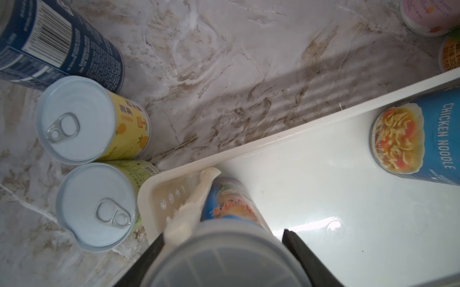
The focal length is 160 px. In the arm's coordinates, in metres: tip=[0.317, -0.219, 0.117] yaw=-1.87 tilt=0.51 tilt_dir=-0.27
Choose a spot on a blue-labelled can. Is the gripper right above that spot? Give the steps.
Blue-labelled can: at (416, 129)
Going straight down, the gripper lands at: (228, 196)
Gap right in the picture ≈ 0.167 m
Gap up in the picture ≈ 0.068 m
Picture right, in the arm's axes = (cos(yaw), sin(yaw)) = (cos(-1.87), sin(-1.87)) = (-0.295, -0.956)
Picture up, in the arm's axes = (-sin(yaw), cos(yaw)) = (0.956, -0.295)
Move = gap right × picture right + gap up × picture up = 0.167 × (-0.295, -0.956) + 0.068 × (0.956, -0.295) = (0.016, -0.180) m
New position = tip + move = (0.317, -0.219) + (0.016, -0.180) = (0.333, -0.399) m
Distance to move = √(0.016² + (-0.180)²) = 0.181 m
Lined up (within 0.02 m)? 0.181 ≥ 0.02, so no
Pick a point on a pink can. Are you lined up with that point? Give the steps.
Pink can: at (419, 11)
Going straight down, the gripper lands at: (228, 196)
Gap right in the picture ≈ 0.209 m
Gap up in the picture ≈ 0.195 m
Picture right, in the arm's axes = (cos(yaw), sin(yaw)) = (cos(-1.87), sin(-1.87)) = (-0.295, -0.956)
Picture up, in the arm's axes = (-sin(yaw), cos(yaw)) = (0.956, -0.295)
Move = gap right × picture right + gap up × picture up = 0.209 × (-0.295, -0.956) + 0.195 × (0.956, -0.295) = (0.125, -0.257) m
New position = tip + move = (0.317, -0.219) + (0.125, -0.257) = (0.442, -0.476) m
Distance to move = √(0.125² + (-0.257)²) = 0.286 m
Lined up (within 0.02 m)? 0.286 ≥ 0.02, so no
